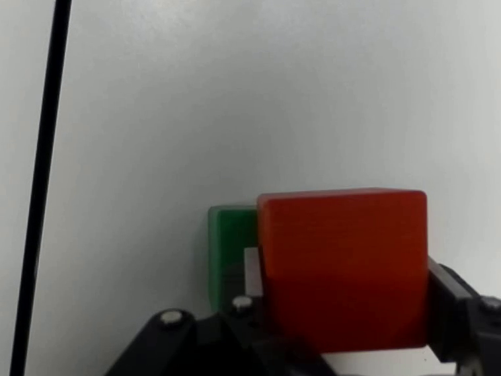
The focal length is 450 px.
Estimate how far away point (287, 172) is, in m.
0.240
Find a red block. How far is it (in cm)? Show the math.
Pixel: (345, 261)
Endpoints: (263, 275), (428, 267)
Apparent span = sqrt((428 - 263)^2 + (275 - 267)^2) = 165 px
Actual span: about 5.3 cm
Depth = focal length * actual span / apparent span = 450 * 5.3 / 165 = 14.5 cm
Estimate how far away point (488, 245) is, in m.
0.259
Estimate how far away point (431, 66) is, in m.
0.247
